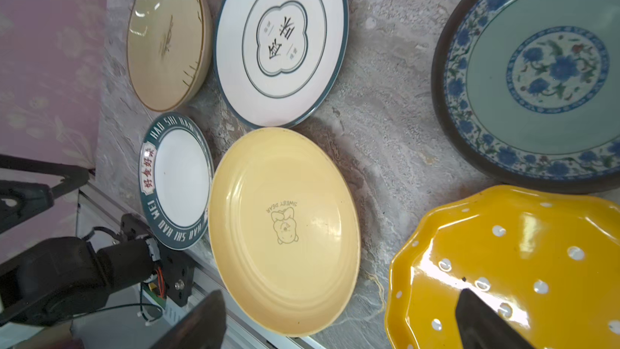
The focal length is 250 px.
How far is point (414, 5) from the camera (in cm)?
21.5
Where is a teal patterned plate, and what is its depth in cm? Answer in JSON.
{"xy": [564, 65], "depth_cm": 16.9}
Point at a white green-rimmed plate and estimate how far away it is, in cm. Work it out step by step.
Location: (176, 160)
Edge pixels: (167, 246), (181, 115)
Size in pixels = sqrt((181 - 167)**2 + (246 - 115)**2) = 132 px
Actual size ~ 18.1 cm
Distance = focal length * actual size / size in pixels = 250 * 18.1 / 132 = 34.3 cm
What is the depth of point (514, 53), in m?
0.18
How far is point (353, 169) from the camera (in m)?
0.25
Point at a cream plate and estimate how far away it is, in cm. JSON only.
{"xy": [283, 219], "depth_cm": 28.6}
